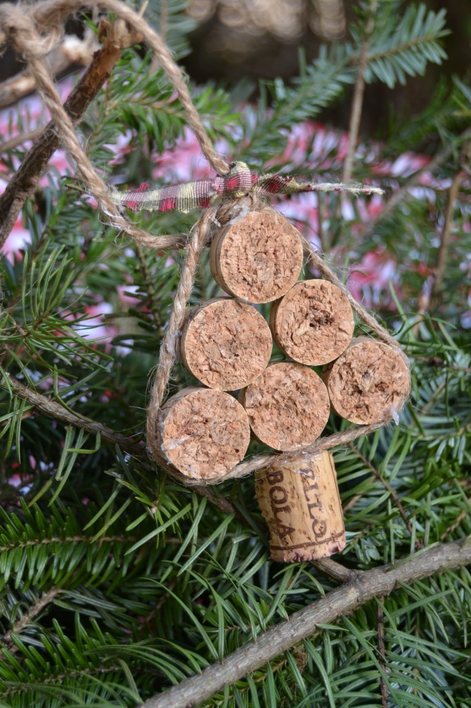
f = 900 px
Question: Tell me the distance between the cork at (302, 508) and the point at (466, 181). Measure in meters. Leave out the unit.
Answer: 0.187

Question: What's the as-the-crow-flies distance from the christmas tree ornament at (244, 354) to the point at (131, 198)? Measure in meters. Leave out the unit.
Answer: 0.053

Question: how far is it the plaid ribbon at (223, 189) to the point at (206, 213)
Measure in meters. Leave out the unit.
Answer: 0.008

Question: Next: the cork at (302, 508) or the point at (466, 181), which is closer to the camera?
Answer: cork at (302, 508)

